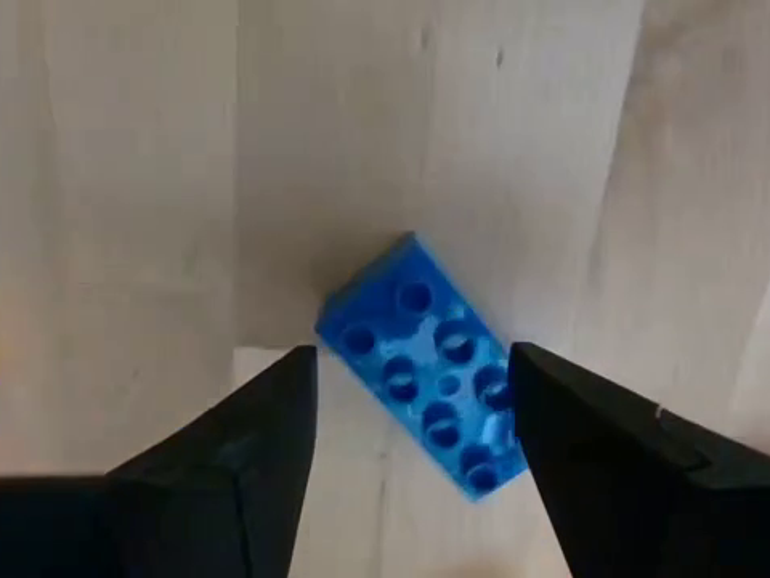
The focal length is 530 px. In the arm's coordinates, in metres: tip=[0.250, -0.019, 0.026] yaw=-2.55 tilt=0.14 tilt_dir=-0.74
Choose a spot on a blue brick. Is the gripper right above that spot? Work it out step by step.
Blue brick: pixel (445, 407)
Spot straight below the gripper: (406, 357)
Offset right in the picture ≈ 0.009 m
Offset up in the picture ≈ -0.013 m
Picture right, in the arm's axes = (cos(yaw), sin(yaw)) = (cos(-2.55), sin(-2.55)) = (-0.830, -0.558)
Picture up, in the arm's axes = (-sin(yaw), cos(yaw)) = (0.558, -0.830)
Move = offset right × picture right + offset up × picture up = 0.009 × (-0.830, -0.558) + (-0.013) × (0.558, -0.830) = (-0.015, 0.006) m
New position = tip + move = (0.250, -0.019) + (-0.015, 0.006) = (0.235, -0.013) m
Distance to move = √((-0.015)² + 0.006²) = 0.016 m
Lined up (within 0.02 m)? 0.016 < 0.02, so yes
